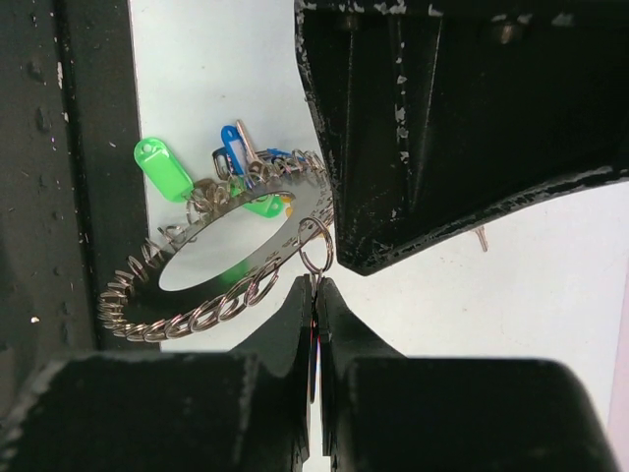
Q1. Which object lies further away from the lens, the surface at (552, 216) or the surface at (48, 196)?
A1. the surface at (552, 216)

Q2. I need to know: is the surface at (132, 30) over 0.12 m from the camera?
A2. yes

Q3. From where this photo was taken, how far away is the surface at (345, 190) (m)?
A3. 0.109 m

